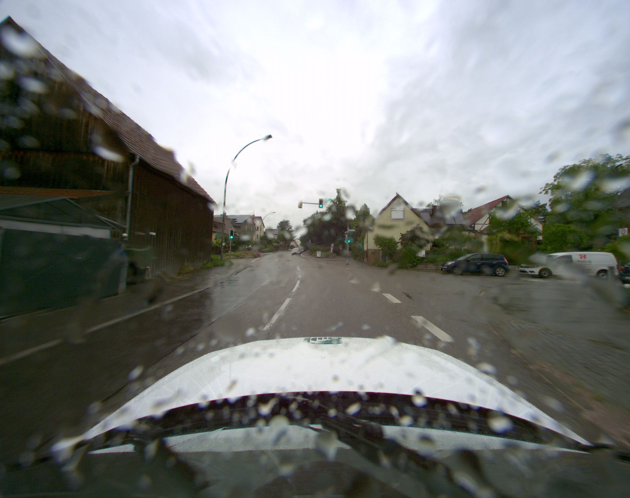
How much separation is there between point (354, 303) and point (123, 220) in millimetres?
9355

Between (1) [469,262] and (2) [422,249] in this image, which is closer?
(1) [469,262]

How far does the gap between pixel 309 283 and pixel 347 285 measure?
1744 mm

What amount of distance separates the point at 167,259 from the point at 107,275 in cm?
580

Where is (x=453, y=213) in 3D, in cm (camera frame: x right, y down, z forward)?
(1817, -458, 3204)

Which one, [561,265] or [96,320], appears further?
[561,265]

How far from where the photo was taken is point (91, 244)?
6.17m

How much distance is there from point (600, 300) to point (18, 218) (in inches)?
574

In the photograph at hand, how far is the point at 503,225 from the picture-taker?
75.6 ft

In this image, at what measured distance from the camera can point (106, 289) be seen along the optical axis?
21.7 ft

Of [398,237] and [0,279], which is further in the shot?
[398,237]

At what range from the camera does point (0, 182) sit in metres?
8.83

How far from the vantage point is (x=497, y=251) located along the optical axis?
1966 centimetres

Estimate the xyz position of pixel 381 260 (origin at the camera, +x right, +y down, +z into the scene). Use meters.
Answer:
(6.97, 1.46, 26.43)

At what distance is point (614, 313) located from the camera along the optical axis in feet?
17.6

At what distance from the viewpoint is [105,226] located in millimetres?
6752

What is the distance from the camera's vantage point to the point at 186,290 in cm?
849

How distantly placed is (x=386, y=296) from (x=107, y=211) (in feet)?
33.3

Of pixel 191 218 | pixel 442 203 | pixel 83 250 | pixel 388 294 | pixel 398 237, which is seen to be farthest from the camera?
pixel 442 203

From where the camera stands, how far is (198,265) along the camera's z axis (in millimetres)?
15805

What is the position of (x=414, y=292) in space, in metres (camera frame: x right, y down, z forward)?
(3.49, 1.64, 8.63)

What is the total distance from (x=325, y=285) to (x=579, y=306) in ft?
25.2

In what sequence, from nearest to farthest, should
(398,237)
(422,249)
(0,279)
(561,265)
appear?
(0,279)
(561,265)
(422,249)
(398,237)
